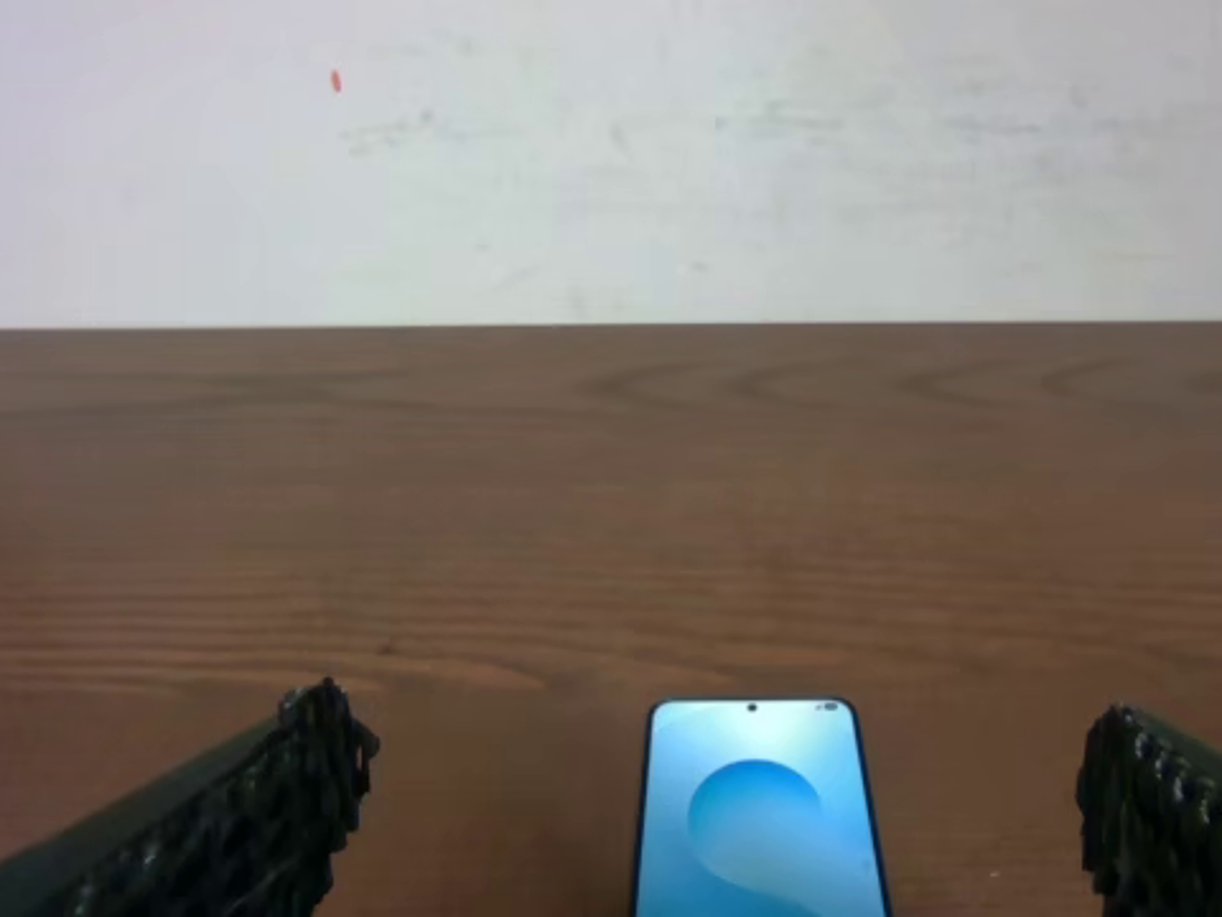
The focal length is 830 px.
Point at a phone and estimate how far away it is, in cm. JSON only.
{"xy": [757, 831], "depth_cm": 25.8}
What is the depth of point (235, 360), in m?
0.559
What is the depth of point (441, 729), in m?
0.299
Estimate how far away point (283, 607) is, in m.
0.354
